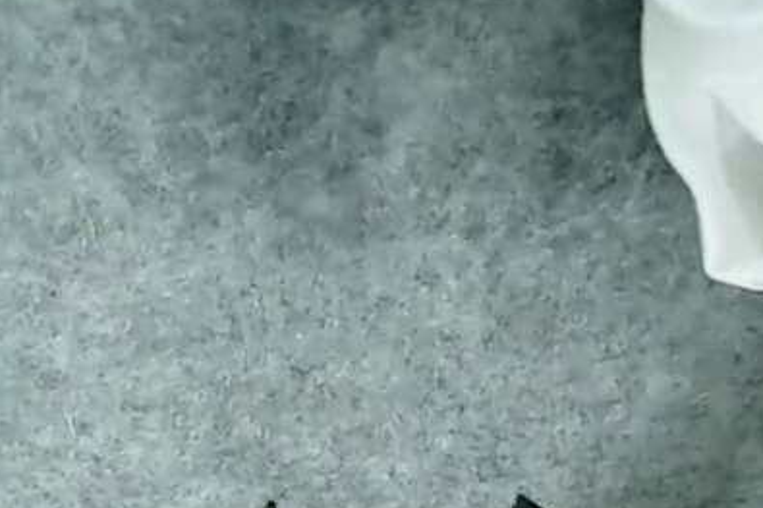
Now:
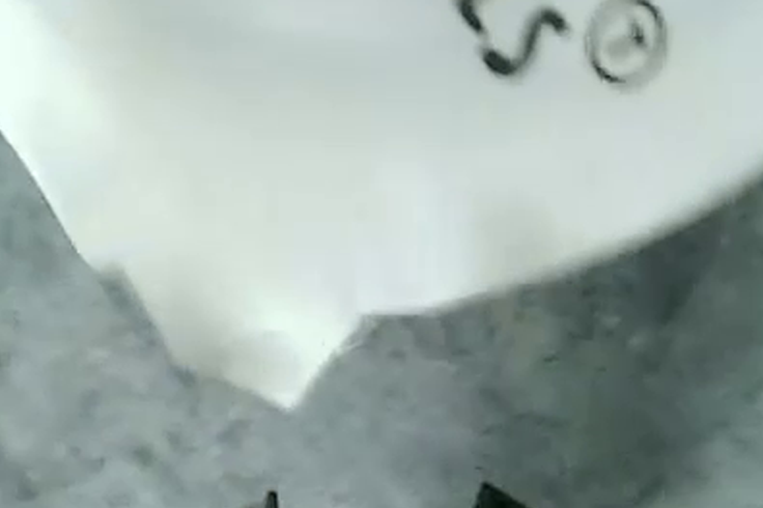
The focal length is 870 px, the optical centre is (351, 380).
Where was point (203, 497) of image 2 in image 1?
[489, 315]
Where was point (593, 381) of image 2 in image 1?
out of view
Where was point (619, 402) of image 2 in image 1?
out of view
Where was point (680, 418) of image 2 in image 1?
out of view
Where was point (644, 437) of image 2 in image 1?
out of view
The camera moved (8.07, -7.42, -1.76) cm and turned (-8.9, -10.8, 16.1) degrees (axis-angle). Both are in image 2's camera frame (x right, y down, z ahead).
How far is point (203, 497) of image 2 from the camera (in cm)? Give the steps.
Same point in image 1: (489, 315)
Lens distortion: small
Corrected for the turn = (489, 315) rotated by (8.9, 10.8, -16.1) degrees = (623, 108)
Parallax in x = 623 - 203 = 420 px
Pixels from centre = 623 - 351 = 272 px
Depth = (focal length * move right - pixels from centre * move ahead) / parallax = (870 * 8.07 - 272 * (-1.76)) / 420 = (7020.9 - (-478.72)) / 420 = 7499.62 / 420 = 17.9 cm
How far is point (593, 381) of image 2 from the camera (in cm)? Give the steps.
Same point in image 1: out of view, so can't triangulate
Depth: about 18.0 cm
